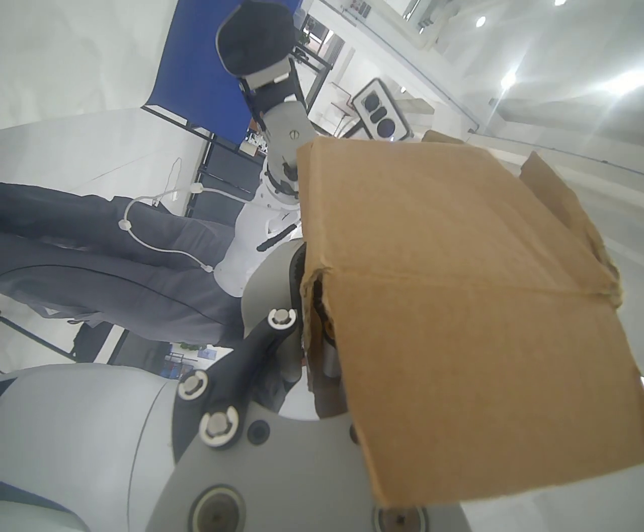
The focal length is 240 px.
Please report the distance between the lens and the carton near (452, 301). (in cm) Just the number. 6.7
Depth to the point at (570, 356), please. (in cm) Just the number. 6.4
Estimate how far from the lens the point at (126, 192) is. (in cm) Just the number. 200.4
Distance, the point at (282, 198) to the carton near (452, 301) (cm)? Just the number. 29.0
